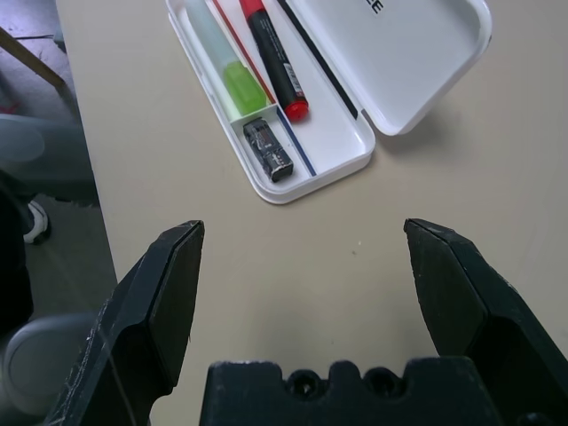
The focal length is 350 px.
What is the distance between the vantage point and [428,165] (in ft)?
0.790

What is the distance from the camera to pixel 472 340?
8.2 centimetres

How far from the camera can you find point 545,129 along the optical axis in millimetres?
249

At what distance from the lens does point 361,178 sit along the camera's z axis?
23.8cm

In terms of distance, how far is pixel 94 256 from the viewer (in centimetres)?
95.3

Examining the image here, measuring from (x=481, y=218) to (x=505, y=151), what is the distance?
56 mm

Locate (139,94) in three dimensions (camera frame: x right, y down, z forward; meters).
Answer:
(-0.104, -0.088, 0.261)

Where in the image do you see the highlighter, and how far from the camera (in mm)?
[220, 58], 261 mm

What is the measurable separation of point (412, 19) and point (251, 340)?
0.673 ft

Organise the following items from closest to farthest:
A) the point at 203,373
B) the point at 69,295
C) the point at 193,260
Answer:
the point at 193,260 → the point at 203,373 → the point at 69,295

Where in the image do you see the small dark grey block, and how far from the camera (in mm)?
(268, 150), 234 mm

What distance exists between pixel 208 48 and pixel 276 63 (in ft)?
0.192

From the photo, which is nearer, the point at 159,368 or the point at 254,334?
the point at 159,368

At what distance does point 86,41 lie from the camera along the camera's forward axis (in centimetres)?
27.6

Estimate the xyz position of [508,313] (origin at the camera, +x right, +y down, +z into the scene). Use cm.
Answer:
(5.1, 2.2, 7.6)

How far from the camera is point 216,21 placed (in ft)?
0.899

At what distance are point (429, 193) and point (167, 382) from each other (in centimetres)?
20.1

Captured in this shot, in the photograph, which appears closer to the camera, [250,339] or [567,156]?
[250,339]

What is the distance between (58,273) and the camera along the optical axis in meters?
0.940
